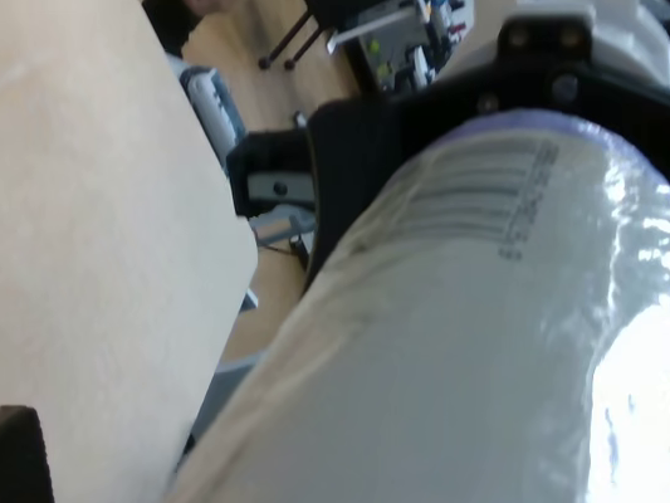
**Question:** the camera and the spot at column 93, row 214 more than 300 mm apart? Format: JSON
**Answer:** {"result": true}

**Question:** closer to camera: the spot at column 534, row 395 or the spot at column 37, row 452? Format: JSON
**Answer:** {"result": "spot at column 534, row 395"}

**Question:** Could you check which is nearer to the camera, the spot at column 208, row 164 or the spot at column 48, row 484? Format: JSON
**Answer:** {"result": "spot at column 48, row 484"}

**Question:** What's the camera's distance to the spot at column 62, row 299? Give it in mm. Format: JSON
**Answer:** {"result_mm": 456}

